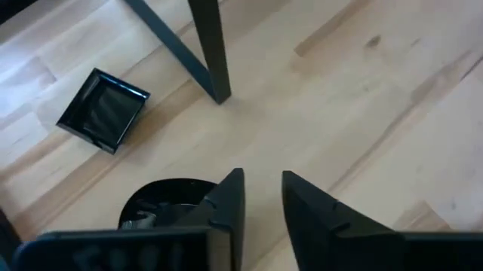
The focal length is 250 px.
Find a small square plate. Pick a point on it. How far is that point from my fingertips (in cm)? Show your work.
Where the fingertips would meet: pixel (266, 180), depth ≈ 11.0 cm
Small square plate: pixel (98, 117), depth ≈ 22.4 cm
Forward = object depth - fingertip depth = 22.4 - 11.0 = 11.4 cm
Right of the fingertips ≈ -14.4 cm
Down from the fingertips ≈ -3.7 cm
Distance = sqrt(forward^2 + right^2 + down^2) = sqrt(11.4^2 + (-14.4)^2 + (-3.7)^2) = 18.7 cm
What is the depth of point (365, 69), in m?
0.233
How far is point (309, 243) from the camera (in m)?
0.075
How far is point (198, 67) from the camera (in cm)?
23.8
